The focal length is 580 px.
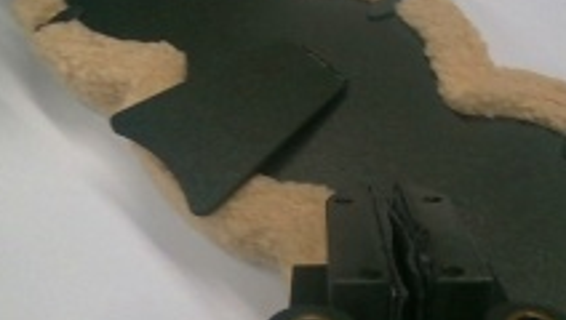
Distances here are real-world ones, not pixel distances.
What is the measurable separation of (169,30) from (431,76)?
0.100 meters

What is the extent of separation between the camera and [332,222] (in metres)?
0.094

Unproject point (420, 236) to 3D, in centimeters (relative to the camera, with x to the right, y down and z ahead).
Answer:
(2.1, 1.2, 8.7)

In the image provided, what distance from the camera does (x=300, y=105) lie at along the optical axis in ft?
0.648

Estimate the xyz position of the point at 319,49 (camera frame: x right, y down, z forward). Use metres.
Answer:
(0.014, -0.041, 0.216)

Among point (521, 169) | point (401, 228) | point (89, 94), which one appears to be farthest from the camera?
point (89, 94)

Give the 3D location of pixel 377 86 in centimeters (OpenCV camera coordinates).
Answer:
(3.4, -2.6, 20.4)

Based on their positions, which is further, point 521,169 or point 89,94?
point 89,94

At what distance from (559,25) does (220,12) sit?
0.148 metres

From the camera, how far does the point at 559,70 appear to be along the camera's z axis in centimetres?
23.7

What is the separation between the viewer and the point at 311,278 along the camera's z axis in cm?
9.0

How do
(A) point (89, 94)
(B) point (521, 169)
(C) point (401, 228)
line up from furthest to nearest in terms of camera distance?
(A) point (89, 94) → (B) point (521, 169) → (C) point (401, 228)

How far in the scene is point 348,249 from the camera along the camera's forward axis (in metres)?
0.085

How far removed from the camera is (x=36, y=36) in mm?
229

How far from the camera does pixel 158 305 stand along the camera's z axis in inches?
7.78

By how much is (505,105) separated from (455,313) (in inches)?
5.25

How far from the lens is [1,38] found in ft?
0.895

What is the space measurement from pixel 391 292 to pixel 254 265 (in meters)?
0.129

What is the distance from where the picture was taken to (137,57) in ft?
0.706

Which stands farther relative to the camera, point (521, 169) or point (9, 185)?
point (9, 185)

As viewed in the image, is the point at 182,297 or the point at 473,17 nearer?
the point at 182,297

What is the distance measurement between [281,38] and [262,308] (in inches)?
3.88

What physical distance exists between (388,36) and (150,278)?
0.123 meters
